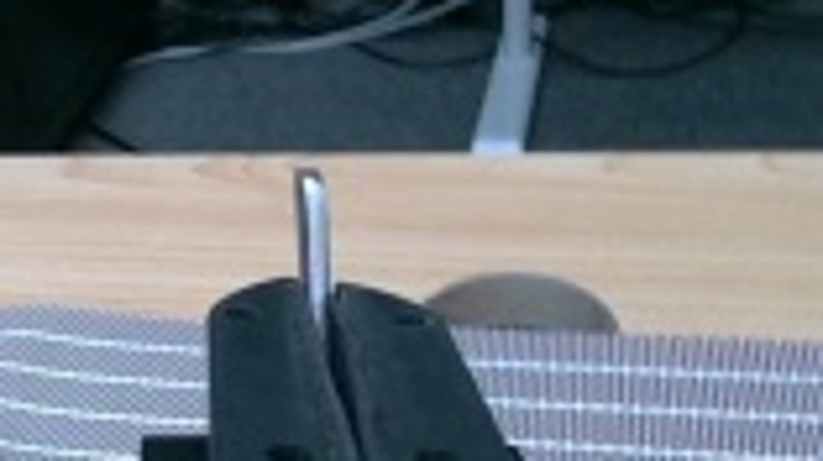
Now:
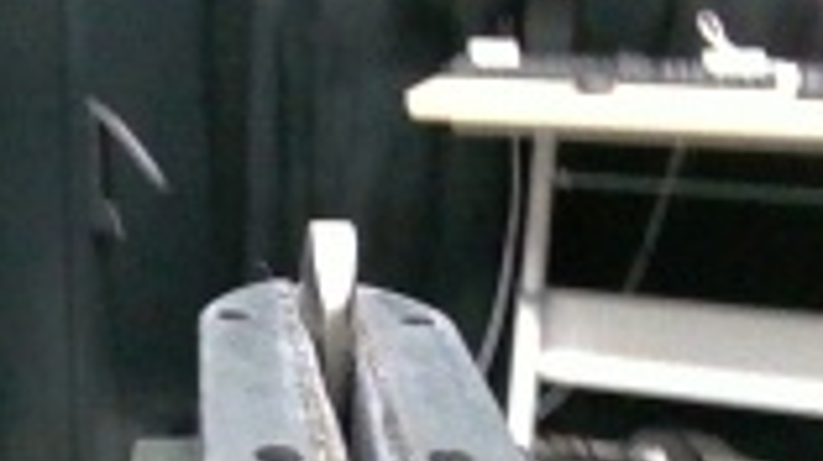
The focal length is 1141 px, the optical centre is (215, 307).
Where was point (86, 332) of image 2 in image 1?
out of view
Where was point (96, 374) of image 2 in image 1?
out of view
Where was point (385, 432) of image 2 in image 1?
on the gripper
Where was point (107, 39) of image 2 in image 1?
out of view
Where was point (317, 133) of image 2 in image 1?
out of view
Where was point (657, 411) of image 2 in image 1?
out of view
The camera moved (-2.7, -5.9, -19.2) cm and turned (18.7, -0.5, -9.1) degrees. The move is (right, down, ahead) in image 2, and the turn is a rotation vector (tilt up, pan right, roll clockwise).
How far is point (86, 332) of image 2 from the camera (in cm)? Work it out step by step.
Match in image 1: out of view, so can't triangulate
Depth: about 168.6 cm
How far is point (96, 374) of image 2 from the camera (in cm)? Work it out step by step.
Match in image 1: out of view, so can't triangulate
Depth: about 174.0 cm
